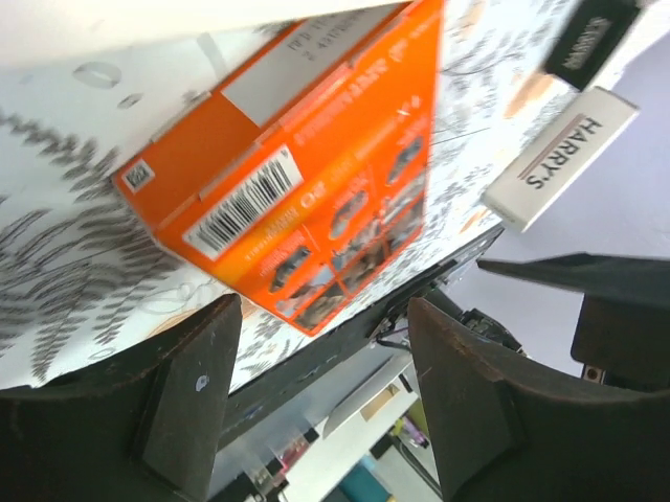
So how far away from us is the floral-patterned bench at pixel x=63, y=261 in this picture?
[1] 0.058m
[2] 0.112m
[2] 0.112m
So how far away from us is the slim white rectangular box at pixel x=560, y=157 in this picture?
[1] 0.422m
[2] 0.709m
[1] 0.422m
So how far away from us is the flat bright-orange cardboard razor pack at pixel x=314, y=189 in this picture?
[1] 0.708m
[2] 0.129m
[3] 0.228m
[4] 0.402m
[2] 0.129m
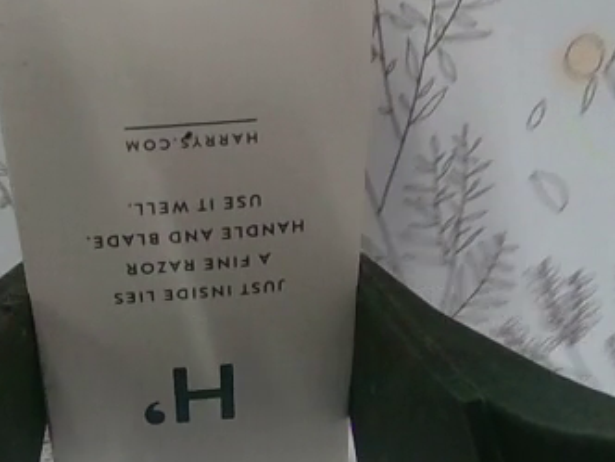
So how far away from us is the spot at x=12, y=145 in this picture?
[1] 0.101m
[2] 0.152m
[1] 0.101m
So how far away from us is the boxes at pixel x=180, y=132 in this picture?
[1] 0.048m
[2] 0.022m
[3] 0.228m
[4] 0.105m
[4] 0.105m
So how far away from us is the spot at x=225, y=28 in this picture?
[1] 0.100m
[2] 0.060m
[1] 0.100m
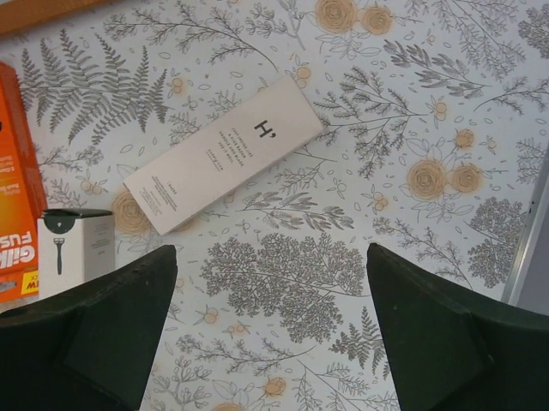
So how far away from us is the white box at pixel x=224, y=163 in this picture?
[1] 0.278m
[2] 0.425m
[1] 0.278m
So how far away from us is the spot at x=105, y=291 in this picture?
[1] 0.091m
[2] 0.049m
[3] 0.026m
[1] 0.091m
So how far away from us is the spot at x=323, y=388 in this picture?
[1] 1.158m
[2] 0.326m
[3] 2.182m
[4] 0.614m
[2] 0.326m
